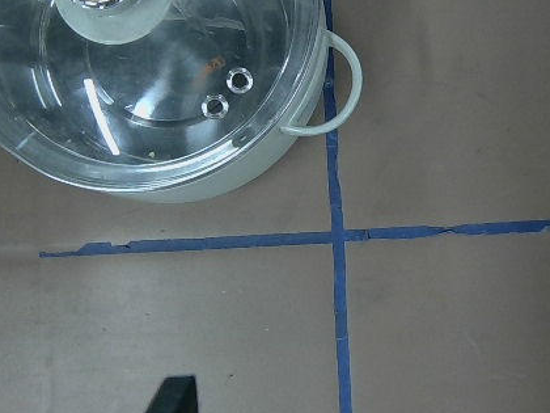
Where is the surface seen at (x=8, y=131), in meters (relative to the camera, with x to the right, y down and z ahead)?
(-0.167, -0.047, 0.398)

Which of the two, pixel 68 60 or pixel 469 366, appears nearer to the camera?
pixel 68 60

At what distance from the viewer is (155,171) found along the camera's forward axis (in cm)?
39.5

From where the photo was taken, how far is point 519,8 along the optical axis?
503mm

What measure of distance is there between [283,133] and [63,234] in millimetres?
237

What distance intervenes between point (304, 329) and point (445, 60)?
0.26m

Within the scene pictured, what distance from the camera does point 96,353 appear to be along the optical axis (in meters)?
0.54

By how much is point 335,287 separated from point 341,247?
0.113 feet

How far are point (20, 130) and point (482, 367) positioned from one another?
0.40 m

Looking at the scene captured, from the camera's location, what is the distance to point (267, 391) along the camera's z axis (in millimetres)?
522

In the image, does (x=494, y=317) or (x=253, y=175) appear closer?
(x=253, y=175)

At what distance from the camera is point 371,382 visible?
51.4cm

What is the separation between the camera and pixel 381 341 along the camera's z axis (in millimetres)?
513

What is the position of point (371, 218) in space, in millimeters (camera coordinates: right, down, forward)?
(82, 10, 514)

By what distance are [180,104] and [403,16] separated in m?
0.21

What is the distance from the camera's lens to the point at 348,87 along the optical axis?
516mm

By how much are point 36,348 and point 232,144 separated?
0.28 metres

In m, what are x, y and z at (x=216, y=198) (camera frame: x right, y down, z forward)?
(-0.049, -0.007, 0.524)

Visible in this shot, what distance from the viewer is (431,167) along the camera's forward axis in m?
0.51

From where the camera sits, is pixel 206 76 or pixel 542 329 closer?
pixel 206 76

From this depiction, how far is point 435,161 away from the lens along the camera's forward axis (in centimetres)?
51.0
